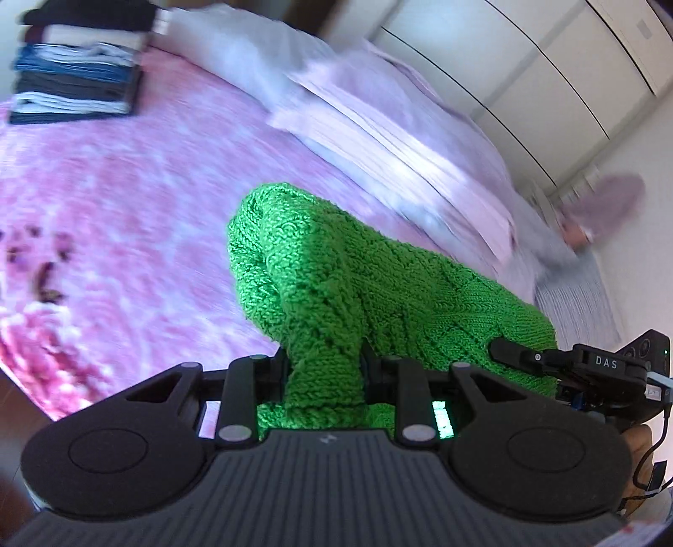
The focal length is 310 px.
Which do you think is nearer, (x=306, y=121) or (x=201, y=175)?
(x=201, y=175)

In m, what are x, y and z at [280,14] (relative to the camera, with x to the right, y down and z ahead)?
(-0.533, -2.674, 2.468)

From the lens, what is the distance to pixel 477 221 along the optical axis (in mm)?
841

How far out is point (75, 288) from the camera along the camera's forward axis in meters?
0.35

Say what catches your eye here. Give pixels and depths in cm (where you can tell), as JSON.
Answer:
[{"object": "green sweater", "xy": [337, 286]}, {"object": "pink bed", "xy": [126, 189], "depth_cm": 47.0}]

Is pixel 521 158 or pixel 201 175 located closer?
pixel 201 175

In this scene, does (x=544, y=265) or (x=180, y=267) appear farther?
(x=544, y=265)

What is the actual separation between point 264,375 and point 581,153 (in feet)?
8.63

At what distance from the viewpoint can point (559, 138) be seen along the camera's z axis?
1694mm

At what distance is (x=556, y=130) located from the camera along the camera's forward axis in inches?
65.68

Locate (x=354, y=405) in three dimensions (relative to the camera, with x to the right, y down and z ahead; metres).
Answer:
(0.008, 0.046, 0.099)

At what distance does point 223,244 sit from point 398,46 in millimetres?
1920

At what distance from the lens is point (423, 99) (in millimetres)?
846

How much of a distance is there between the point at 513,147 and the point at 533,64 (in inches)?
26.33

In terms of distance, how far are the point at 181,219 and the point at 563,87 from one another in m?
2.37

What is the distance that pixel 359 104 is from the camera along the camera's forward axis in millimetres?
758

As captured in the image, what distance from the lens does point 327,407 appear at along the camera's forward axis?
9.6 centimetres

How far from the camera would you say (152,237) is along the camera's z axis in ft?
1.53
